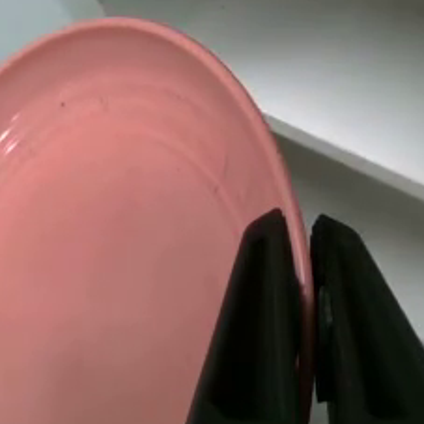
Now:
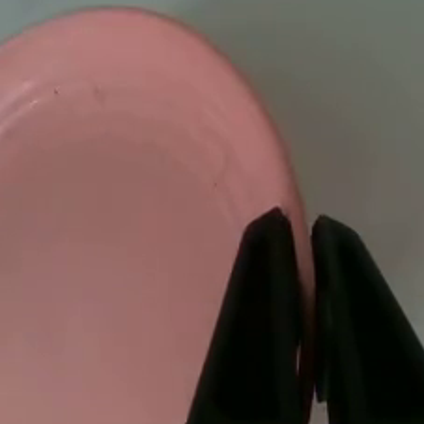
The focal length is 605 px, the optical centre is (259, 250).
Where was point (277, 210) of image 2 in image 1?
on the gripper
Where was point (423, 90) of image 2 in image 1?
out of view
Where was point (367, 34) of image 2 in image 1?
out of view
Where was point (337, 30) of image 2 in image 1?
out of view
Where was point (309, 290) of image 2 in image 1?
on the gripper
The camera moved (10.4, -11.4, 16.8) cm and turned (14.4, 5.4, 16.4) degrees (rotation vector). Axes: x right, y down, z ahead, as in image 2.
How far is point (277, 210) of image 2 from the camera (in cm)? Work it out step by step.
Same point in image 1: it moves with the camera, so can't triangulate
Depth by eye ≈ 11.6 cm
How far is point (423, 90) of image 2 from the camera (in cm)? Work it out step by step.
Same point in image 1: out of view, so can't triangulate
Depth by eye ≈ 16.0 cm
